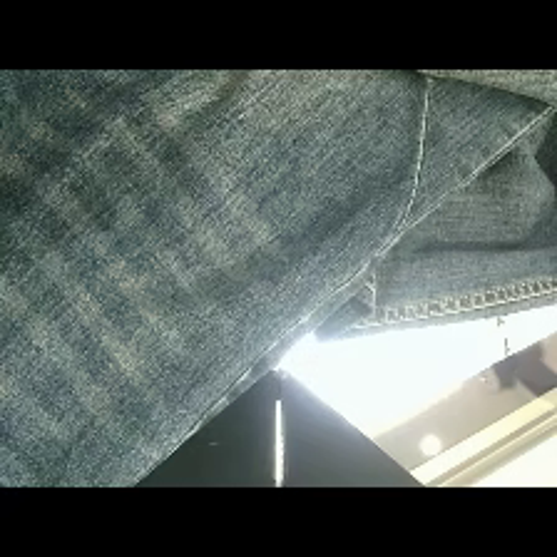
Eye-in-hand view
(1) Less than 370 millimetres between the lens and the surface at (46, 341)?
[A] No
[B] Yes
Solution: B
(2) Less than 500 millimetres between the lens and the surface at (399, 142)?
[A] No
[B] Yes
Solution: B
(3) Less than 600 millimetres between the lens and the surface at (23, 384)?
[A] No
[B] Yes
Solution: B
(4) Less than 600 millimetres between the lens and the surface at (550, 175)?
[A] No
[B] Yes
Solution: B
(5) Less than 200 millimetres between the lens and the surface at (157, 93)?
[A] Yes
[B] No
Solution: B
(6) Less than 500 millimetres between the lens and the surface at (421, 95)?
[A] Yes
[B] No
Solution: A
